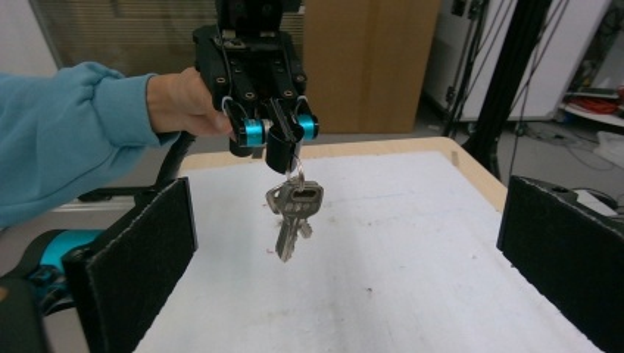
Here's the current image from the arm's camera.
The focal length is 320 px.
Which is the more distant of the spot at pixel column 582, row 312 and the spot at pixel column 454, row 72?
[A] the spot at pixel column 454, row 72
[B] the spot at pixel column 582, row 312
A
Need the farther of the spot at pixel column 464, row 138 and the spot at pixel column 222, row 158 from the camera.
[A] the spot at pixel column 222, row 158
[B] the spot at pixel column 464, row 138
B
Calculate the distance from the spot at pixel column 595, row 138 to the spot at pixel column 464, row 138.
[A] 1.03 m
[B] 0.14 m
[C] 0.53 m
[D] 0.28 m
A
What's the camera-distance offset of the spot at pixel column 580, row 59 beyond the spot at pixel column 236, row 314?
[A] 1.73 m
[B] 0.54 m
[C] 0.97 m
A
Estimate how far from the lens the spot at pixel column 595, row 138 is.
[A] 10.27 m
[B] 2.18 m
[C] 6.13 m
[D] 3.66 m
B
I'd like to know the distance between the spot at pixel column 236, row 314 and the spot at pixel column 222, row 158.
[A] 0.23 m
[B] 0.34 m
B
